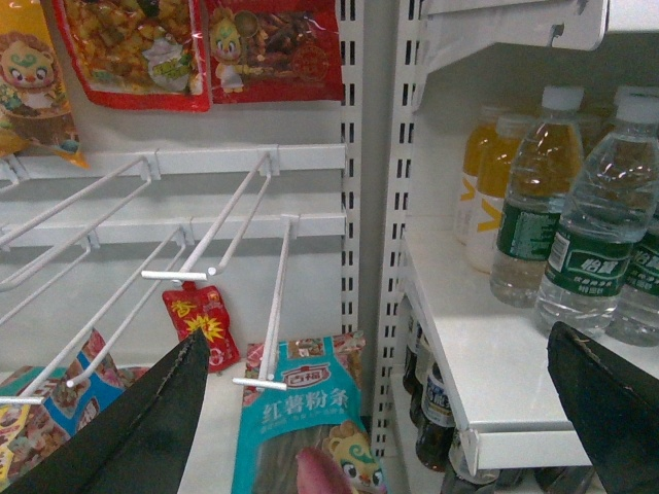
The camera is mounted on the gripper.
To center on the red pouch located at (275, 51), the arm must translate left.
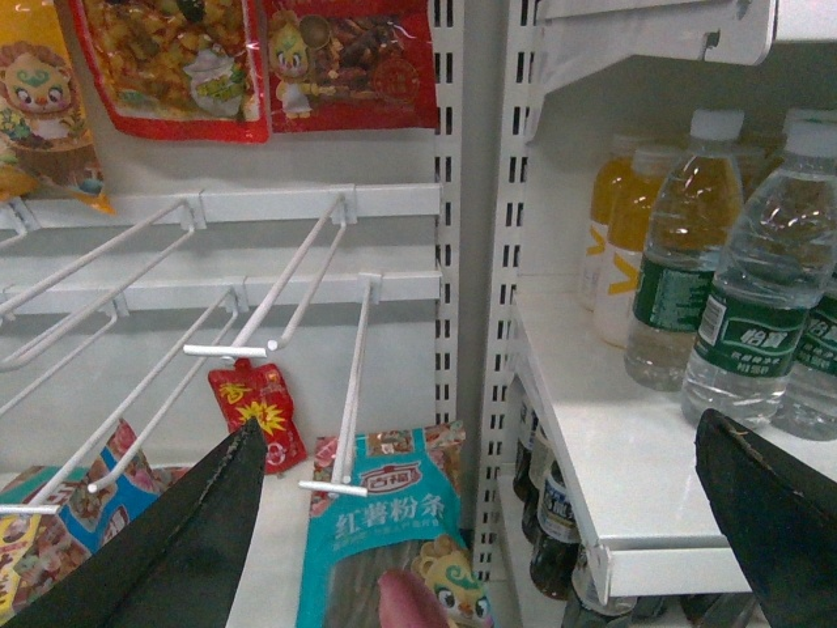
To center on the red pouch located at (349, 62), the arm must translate left.
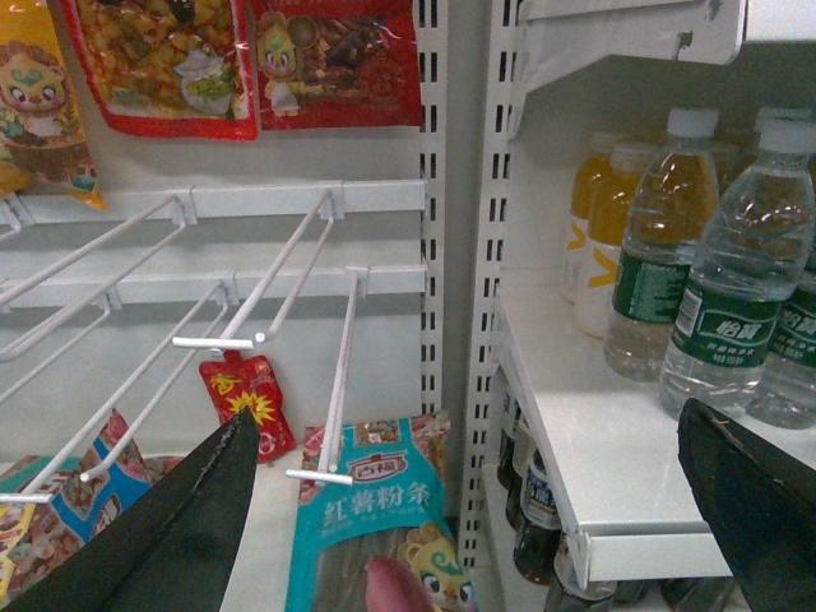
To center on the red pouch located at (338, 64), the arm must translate left.
